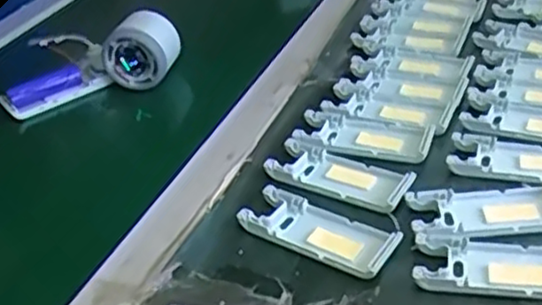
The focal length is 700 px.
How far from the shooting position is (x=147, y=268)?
44.1 centimetres

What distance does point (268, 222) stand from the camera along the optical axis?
46.2 centimetres

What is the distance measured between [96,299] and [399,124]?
0.264 metres

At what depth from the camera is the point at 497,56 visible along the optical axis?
2.003ft

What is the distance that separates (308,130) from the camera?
21.88 inches

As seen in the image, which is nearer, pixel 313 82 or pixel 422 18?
pixel 313 82

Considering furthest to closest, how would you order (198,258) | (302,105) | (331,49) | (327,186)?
(331,49), (302,105), (327,186), (198,258)

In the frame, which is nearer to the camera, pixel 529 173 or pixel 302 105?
pixel 529 173

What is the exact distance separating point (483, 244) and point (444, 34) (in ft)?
0.970

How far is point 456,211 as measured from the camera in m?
0.462

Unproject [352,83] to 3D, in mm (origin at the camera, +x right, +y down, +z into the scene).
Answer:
(71, -60, 600)

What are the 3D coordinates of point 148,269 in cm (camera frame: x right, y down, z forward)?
(-7.6, 7.3, 43.9)

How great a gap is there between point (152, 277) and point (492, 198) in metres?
0.230

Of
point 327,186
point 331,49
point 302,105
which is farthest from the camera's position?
point 331,49

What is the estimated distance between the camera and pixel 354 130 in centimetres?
54.9

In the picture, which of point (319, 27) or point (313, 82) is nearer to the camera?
point (313, 82)

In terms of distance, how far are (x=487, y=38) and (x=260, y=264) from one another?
0.343 m

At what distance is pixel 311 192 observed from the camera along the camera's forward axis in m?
0.495

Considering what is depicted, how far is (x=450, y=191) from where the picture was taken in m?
0.466

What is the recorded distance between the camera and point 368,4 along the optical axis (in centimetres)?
72.3

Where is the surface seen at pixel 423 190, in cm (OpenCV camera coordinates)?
(10.5, 2.6, 47.1)

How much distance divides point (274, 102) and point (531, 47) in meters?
0.248

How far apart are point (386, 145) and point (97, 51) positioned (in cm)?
29.3
